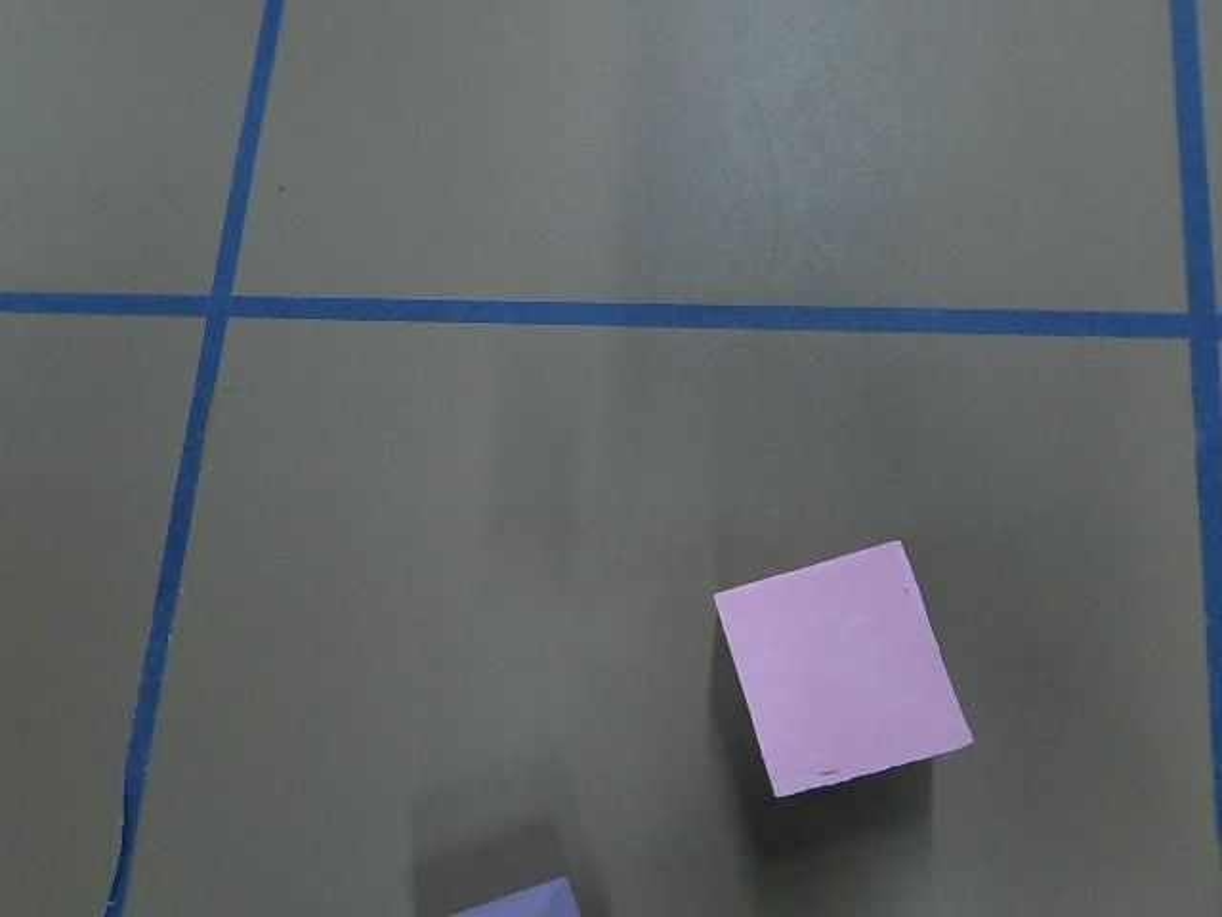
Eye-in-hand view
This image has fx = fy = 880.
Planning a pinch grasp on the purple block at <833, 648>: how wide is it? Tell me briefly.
Just about 2.3 inches.
